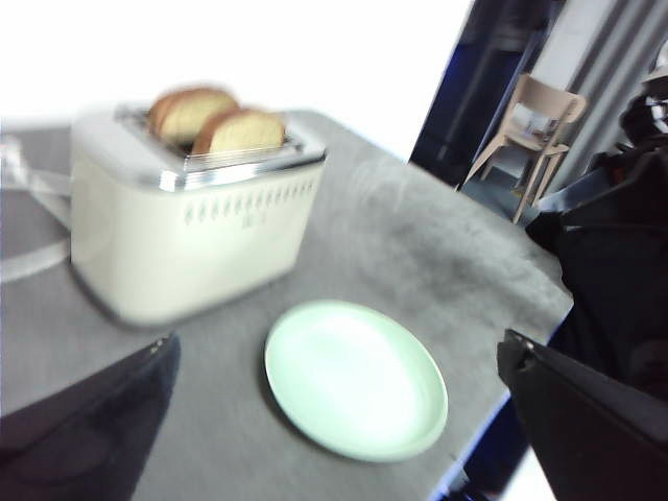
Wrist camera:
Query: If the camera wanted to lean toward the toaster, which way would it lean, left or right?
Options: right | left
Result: left
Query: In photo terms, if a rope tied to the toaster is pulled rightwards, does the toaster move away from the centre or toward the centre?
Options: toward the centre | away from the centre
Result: toward the centre
